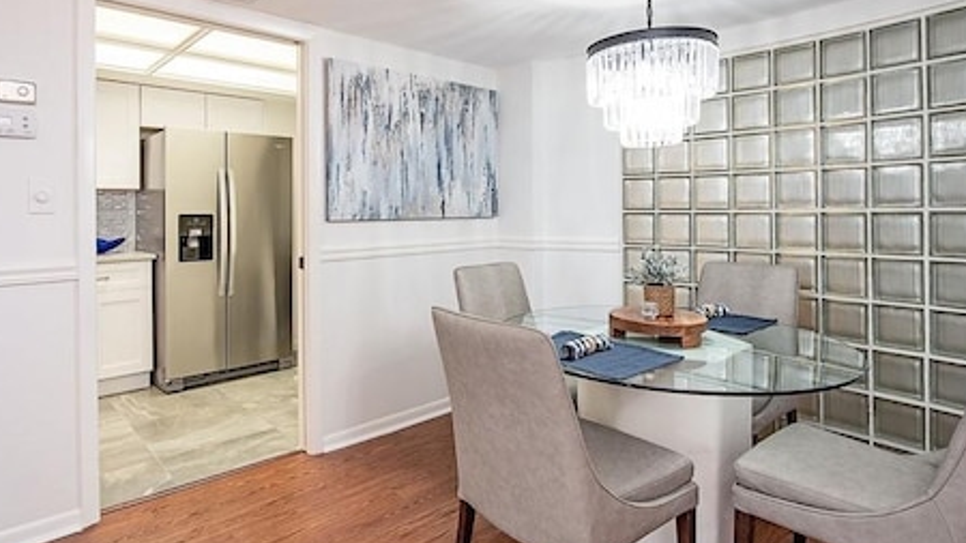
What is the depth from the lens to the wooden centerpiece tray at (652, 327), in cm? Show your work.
Opposite edges: (608, 315), (705, 332)
Physical span across the line of sight ≈ 36.9 cm
Span in pixels = √((705 - 608)² + (332 - 315)²) = 98 px
Focal length ≈ 570 px
Depth = focal length · physical span / span in pixels = 570 · 36.9 / 98 = 214.6 cm
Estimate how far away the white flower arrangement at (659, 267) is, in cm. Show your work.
Opposite edges: (625, 268), (686, 267)
Physical span across the line of sight ≈ 24.2 cm
Span in pixels = √((686 - 625)² + (268 - 267)²) = 61 px
Depth = focal length · physical span / span in pixels = 570 · 24.2 / 61 = 226.1 cm
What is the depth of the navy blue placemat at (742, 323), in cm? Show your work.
Opposite edges: (710, 318), (774, 325)
Physical span across the line of sight ≈ 27.4 cm
Span in pixels = √((774 - 710)² + (325 - 318)²) = 64 px
Depth = focal length · physical span / span in pixels = 570 · 27.4 / 64 = 244.0 cm
